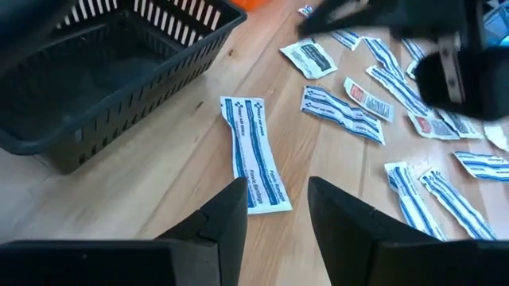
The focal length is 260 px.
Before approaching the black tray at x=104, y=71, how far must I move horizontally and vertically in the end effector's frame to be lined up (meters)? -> left: 0.119 m and up: 0.043 m
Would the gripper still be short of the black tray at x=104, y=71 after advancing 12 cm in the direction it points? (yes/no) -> no
